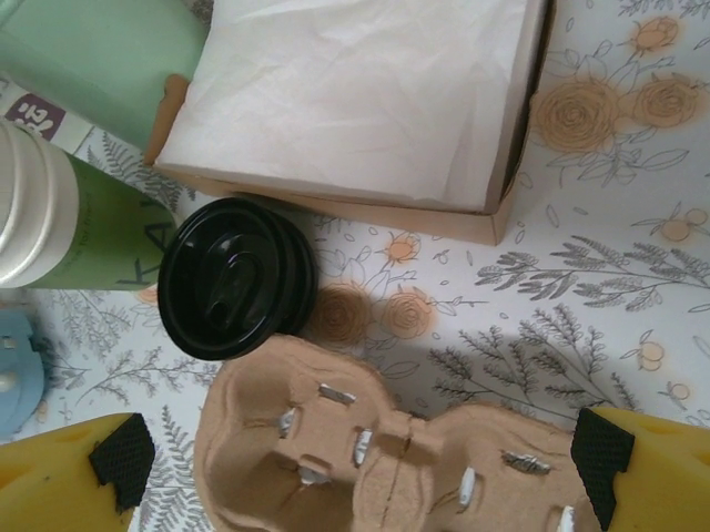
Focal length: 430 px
farther from camera (the brown cardboard cup carrier at 388,444 vs the round black lid at 234,278)	the round black lid
true width of the round black lid at 234,278	9.2 centimetres
3D distance between the brown cardboard cup carrier at 388,444 and the round black lid at 234,278	12.7 centimetres
